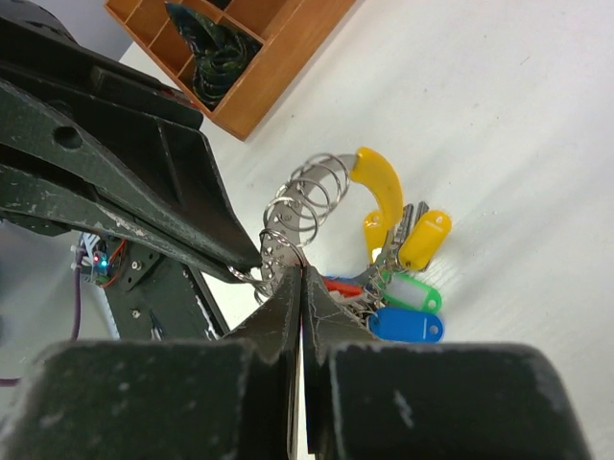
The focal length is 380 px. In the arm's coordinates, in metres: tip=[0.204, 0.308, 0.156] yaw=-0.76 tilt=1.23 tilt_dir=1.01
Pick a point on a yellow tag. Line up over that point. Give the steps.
Yellow tag: pixel (374, 230)
Spot straight below the gripper: (400, 303)
Gap right in the picture ≈ -0.015 m
Gap up in the picture ≈ 0.056 m
Picture right, in the arm's axes = (cos(yaw), sin(yaw)) = (cos(-0.76), sin(-0.76)) = (0.725, -0.689)
Picture up, in the arm's axes = (-sin(yaw), cos(yaw)) = (0.689, 0.725)
Move = gap right · picture right + gap up · picture up = -0.015 · (0.725, -0.689) + 0.056 · (0.689, 0.725) = (0.028, 0.051) m
Goal = tip + move = (0.204, 0.308) + (0.028, 0.051) = (0.232, 0.359) m
Length of the move = √(0.028² + 0.051²) = 0.058 m
Lined up to begin with (within 0.02 m)? 0.058 ≥ 0.02, so no
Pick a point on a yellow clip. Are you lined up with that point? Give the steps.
Yellow clip: pixel (434, 225)
Spot straight below the gripper: (400, 303)
Gap right in the picture ≈ 0.030 m
Gap up in the picture ≈ 0.052 m
Picture right, in the arm's axes = (cos(yaw), sin(yaw)) = (cos(-0.76), sin(-0.76)) = (0.725, -0.689)
Picture up, in the arm's axes = (-sin(yaw), cos(yaw)) = (0.689, 0.725)
Move = gap right · picture right + gap up · picture up = 0.030 · (0.725, -0.689) + 0.052 · (0.689, 0.725) = (0.058, 0.017) m
Goal = tip + move = (0.204, 0.308) + (0.058, 0.017) = (0.262, 0.325) m
Length of the move = √(0.058² + 0.017²) = 0.060 m
Lined up (within 0.02 m)? 0.060 ≥ 0.02, so no
